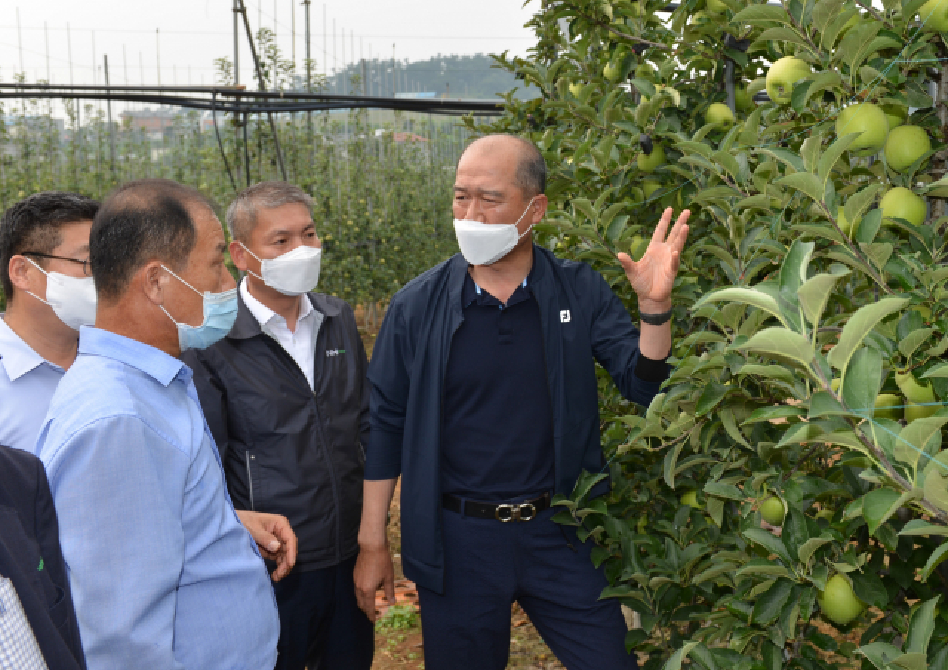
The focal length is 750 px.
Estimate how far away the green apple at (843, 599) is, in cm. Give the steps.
Opposite edges: (827, 580), (853, 620)
Real size ~ 7.8 cm
Size in pixels = sqrt((853 - 827)**2 + (620 - 580)**2) = 48 px
Distance = focal length * real size / size in pixels = 750 * 7.8 / 48 = 121.9 cm
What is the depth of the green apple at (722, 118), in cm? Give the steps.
Opposite edges: (707, 108), (734, 123)
Real size ~ 8.0 cm
Size in pixels = sqrt((734 - 707)**2 + (123 - 108)**2) = 31 px
Distance = focal length * real size / size in pixels = 750 * 8.0 / 31 = 193.5 cm
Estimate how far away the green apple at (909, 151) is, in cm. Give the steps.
Opposite edges: (886, 161), (924, 130)
Real size ~ 8.1 cm
Size in pixels = sqrt((924 - 886)**2 + (161 - 130)**2) = 49 px
Distance = focal length * real size / size in pixels = 750 * 8.1 / 49 = 124.0 cm
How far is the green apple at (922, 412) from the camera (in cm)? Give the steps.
Opposite edges: (904, 417), (939, 404)
Real size ~ 5.8 cm
Size in pixels = sqrt((939 - 904)**2 + (417 - 404)**2) = 37 px
Distance = focal length * real size / size in pixels = 750 * 5.8 / 37 = 117.6 cm
